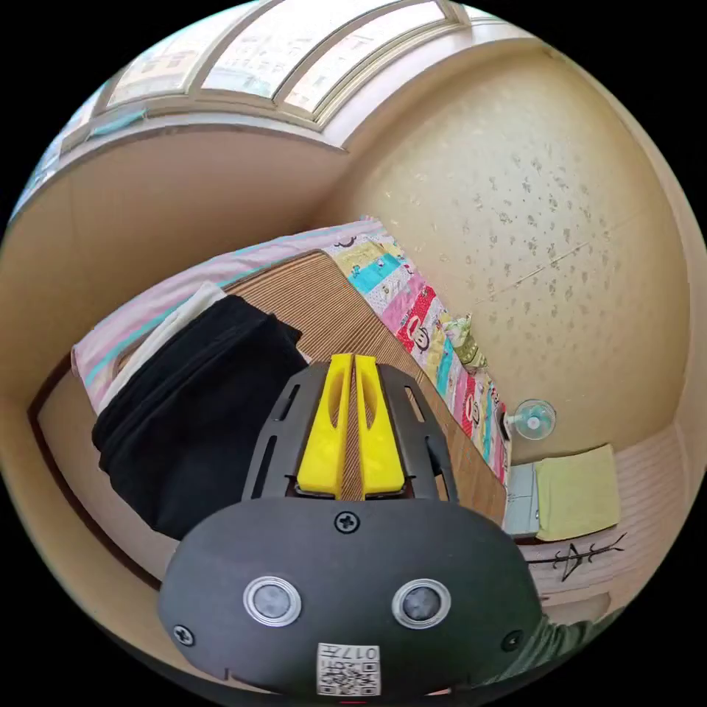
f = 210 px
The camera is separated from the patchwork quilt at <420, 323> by 1.68 m.
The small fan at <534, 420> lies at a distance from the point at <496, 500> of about 0.96 m.
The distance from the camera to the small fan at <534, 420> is 1.75 m.
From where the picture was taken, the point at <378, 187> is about 1.70 m away.
